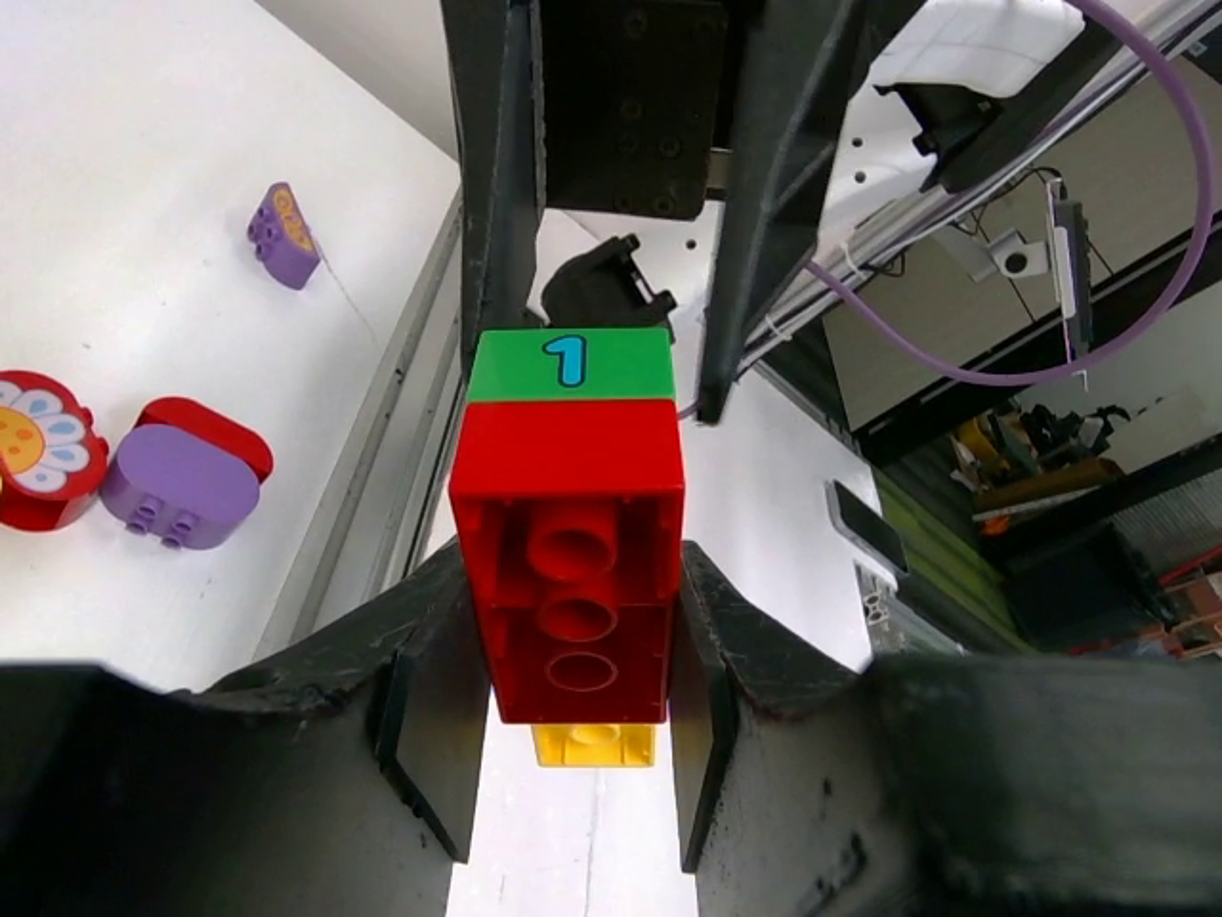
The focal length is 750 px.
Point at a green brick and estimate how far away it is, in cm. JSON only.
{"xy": [587, 363], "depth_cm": 11.8}
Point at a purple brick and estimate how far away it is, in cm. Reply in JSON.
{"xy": [176, 488], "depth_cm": 33.7}
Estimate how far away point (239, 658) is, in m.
0.351
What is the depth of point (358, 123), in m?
0.631
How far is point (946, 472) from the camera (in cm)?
460.3
